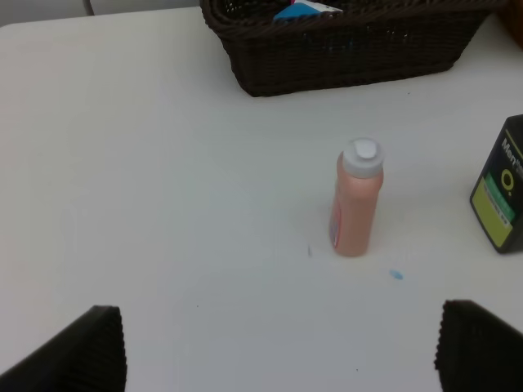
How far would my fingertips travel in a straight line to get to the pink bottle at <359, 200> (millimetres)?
About 244 mm.
